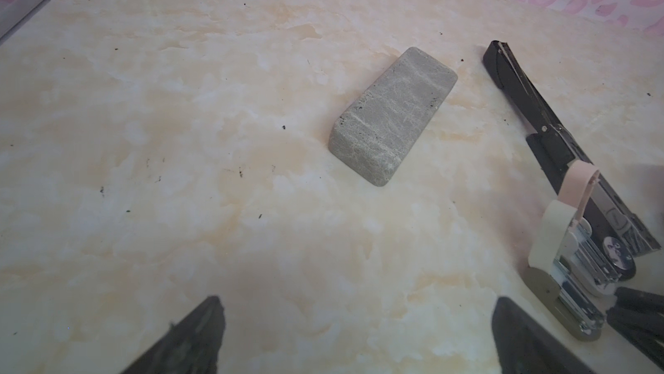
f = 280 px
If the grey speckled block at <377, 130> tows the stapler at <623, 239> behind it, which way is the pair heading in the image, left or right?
left
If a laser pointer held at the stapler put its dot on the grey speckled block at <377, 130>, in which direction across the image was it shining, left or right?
left
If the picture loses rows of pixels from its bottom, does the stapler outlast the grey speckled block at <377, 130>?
no
